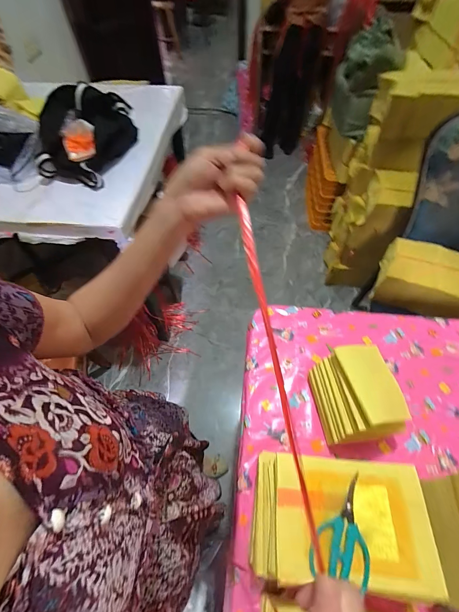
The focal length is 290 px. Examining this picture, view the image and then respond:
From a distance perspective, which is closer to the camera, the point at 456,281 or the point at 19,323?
the point at 19,323

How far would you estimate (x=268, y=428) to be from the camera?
24.51 inches

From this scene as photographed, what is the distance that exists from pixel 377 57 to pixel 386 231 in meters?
0.689

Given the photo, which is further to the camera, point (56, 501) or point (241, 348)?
point (241, 348)

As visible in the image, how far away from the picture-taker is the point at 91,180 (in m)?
0.961

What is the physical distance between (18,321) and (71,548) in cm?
19.2

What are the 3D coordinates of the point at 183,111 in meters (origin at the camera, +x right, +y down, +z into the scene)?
(-0.217, -0.918, 1.347)

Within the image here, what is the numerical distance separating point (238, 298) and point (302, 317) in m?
0.889

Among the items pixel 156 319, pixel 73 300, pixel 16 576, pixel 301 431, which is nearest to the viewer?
pixel 16 576

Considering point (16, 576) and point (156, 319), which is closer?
point (16, 576)

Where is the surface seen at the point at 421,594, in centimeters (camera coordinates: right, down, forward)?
(26.4, 39.6, 39.3)

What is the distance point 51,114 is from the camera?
92.2 cm

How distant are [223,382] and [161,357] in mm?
351

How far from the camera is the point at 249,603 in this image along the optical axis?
0.473 m

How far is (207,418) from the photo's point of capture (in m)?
1.331

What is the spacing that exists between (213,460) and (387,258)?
1087mm

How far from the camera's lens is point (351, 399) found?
1.798ft

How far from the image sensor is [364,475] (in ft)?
1.534

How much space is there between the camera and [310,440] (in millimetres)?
618

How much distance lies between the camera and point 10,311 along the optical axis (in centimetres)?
26.1

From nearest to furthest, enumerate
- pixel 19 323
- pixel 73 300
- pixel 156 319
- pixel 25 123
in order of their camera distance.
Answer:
pixel 19 323 < pixel 73 300 < pixel 25 123 < pixel 156 319

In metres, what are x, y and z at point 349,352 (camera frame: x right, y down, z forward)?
(0.244, 0.094, 0.580)

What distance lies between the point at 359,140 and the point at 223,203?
54.50 inches
